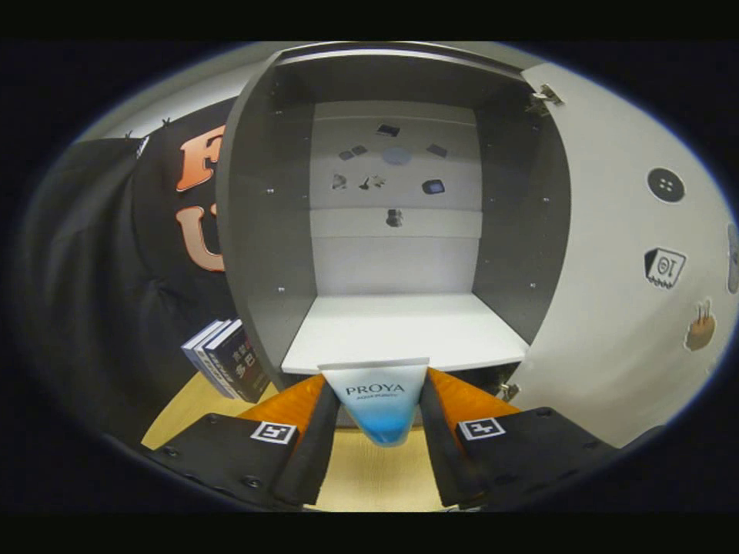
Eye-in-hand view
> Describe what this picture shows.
A gripper with orange and black fingers holds a white and blue PROYA tube in front of a grey cabinet with a white shelf and stickers, with books and a black curtain to the left.
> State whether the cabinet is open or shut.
Open.
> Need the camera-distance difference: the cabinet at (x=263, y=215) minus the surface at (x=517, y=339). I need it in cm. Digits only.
-5.0
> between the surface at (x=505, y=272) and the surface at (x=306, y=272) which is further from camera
surface at (x=306, y=272)
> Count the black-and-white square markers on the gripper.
There are two square markers on the gripper.
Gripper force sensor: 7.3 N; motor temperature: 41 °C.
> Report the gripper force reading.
The gripper force reading is 7.3 N.
